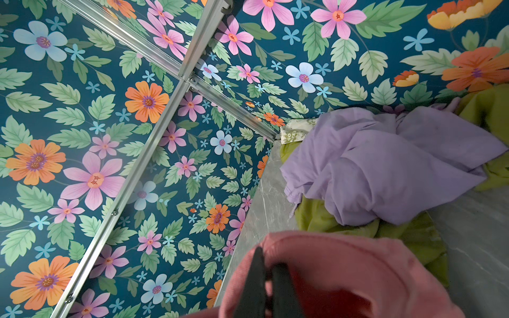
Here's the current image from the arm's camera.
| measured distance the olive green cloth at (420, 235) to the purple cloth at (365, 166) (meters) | 0.126 |
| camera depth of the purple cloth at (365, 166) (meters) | 0.265 |
